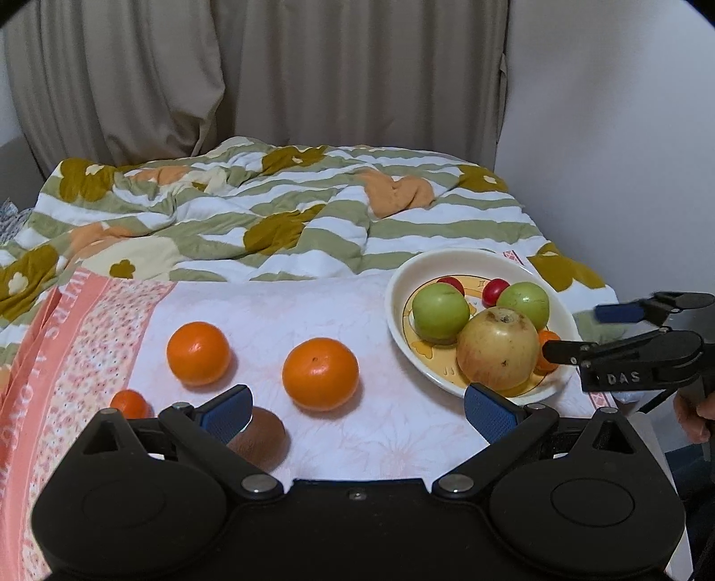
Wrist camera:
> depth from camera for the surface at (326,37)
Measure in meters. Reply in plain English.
The surface at (326,37) lies at roughly 0.942 meters from the camera.
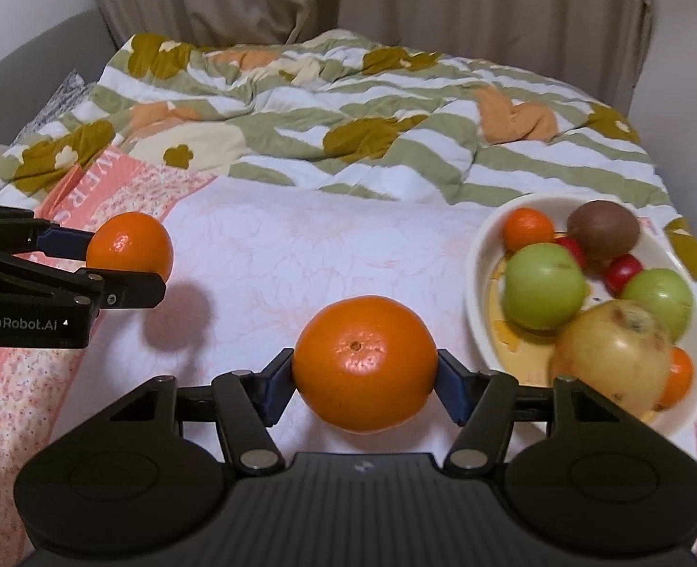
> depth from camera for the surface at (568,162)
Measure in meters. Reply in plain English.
The surface at (568,162) lies at roughly 0.610 meters from the camera.
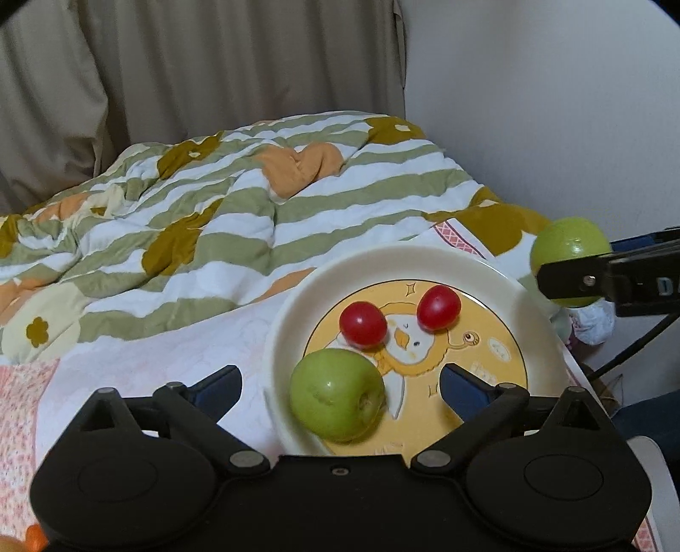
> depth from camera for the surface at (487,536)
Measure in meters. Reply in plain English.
The surface at (487,536) lies at roughly 0.038 meters from the camera.
